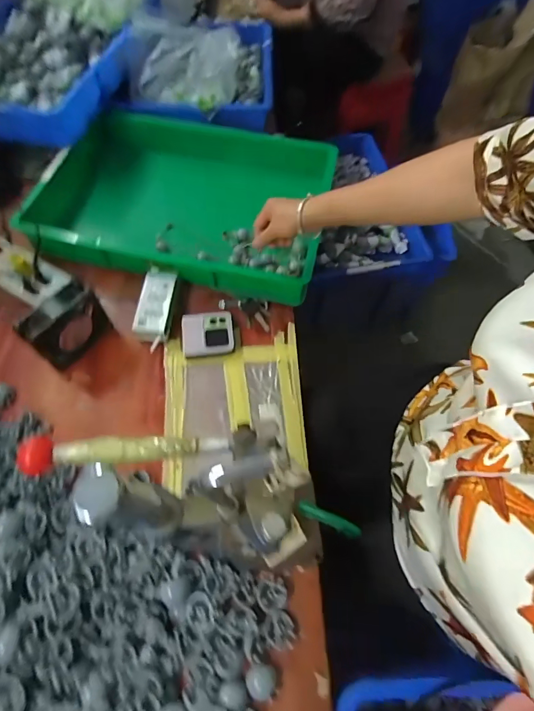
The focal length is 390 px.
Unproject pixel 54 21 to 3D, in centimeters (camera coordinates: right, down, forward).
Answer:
(-52.3, -82.2, 92.9)

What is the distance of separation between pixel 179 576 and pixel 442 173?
57.3 cm

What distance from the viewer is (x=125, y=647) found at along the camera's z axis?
474 mm

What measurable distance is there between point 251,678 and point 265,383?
15.12 inches

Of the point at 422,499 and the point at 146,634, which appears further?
the point at 146,634

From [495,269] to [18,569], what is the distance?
1.981 meters

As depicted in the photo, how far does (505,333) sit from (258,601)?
44.7 centimetres

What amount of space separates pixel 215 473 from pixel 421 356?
187.5 cm

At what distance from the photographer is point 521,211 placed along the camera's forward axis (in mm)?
350

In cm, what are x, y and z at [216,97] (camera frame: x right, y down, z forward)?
(-12.5, -64.0, 94.2)

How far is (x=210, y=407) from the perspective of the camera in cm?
64.9

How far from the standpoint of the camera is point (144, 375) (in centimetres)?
72.5

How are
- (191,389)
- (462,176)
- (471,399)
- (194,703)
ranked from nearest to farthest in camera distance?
(471,399) → (462,176) → (194,703) → (191,389)

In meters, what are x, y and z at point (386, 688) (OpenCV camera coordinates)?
(0.149, 0.417, 0.510)

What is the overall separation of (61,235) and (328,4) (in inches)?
46.49

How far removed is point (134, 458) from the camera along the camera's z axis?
40.4cm

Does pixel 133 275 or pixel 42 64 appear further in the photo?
pixel 42 64

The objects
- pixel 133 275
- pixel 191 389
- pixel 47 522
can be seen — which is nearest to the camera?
pixel 47 522

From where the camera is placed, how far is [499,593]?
216mm

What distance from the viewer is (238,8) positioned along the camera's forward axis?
129.8cm

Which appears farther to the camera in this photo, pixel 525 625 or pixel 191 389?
pixel 191 389

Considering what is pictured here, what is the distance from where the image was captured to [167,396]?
2.118 feet

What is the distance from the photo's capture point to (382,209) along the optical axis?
474 mm
